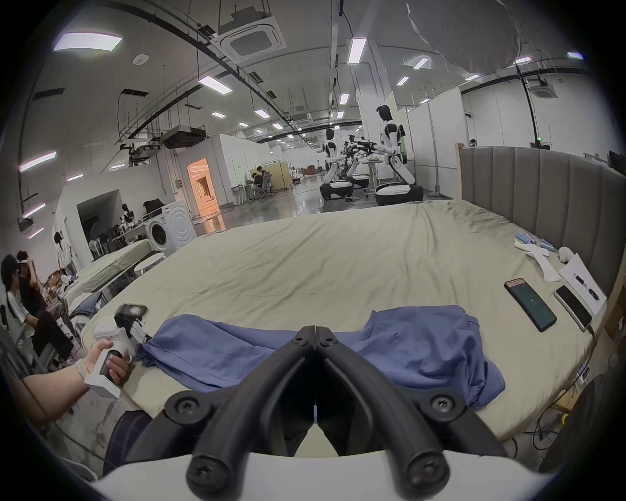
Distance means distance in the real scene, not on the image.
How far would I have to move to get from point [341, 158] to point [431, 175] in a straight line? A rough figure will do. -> 190 centimetres
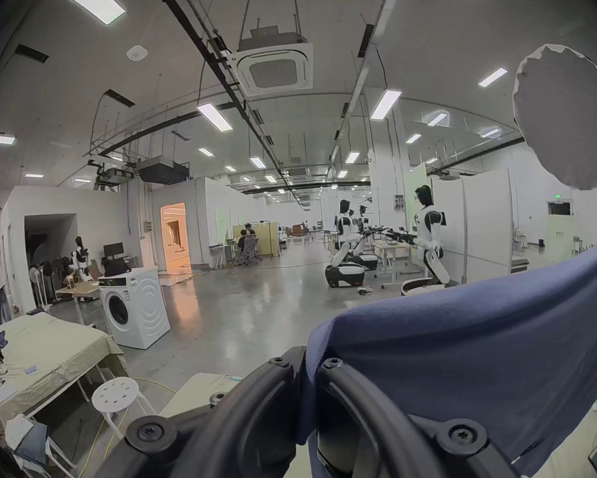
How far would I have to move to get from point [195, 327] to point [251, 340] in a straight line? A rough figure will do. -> 93 centimetres
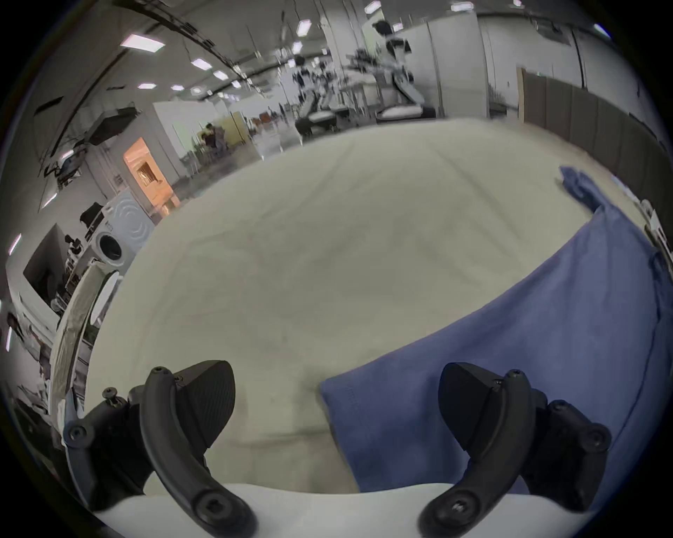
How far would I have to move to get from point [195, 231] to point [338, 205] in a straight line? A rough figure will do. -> 33 centimetres
